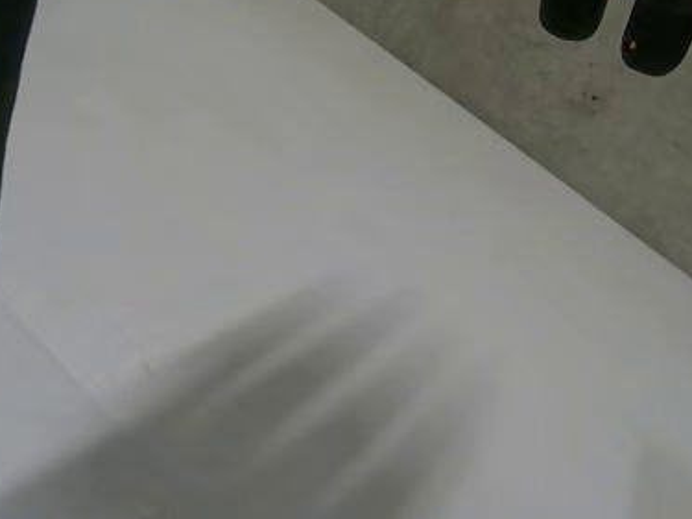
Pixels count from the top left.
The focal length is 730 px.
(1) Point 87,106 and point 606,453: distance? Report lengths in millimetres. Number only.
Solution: 291
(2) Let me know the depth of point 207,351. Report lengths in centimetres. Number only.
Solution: 25.8
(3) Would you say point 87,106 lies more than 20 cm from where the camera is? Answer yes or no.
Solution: yes
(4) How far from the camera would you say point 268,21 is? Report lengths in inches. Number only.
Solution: 23.3
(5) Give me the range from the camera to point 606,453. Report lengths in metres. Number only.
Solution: 0.335
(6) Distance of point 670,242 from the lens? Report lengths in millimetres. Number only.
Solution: 644
